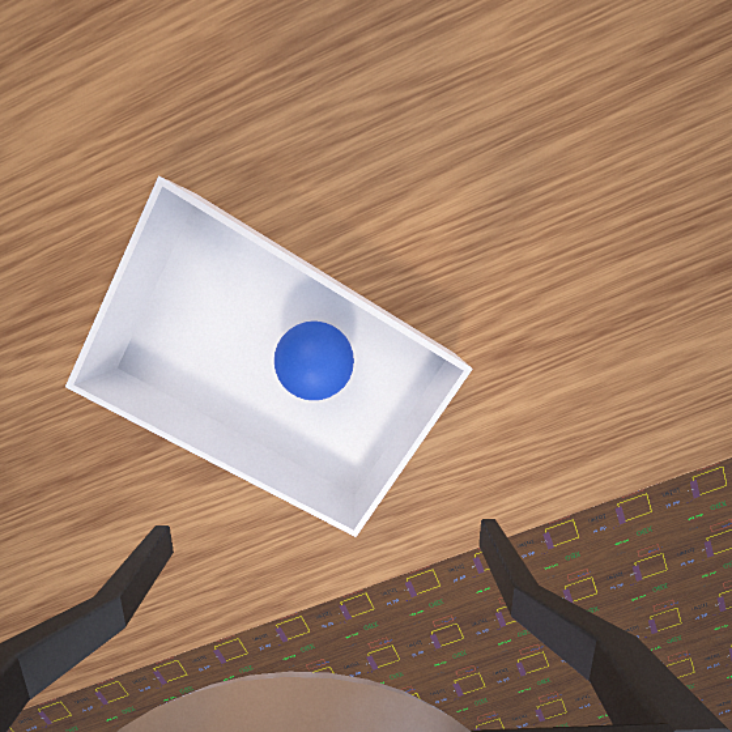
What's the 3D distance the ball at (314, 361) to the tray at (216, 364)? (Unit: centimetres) 7.8 centimetres
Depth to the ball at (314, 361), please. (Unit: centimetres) 18.3 centimetres
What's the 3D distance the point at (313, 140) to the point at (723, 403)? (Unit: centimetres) 29.4 centimetres
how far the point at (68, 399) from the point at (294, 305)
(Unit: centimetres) 15.4 centimetres
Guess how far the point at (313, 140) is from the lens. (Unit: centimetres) 20.1 centimetres
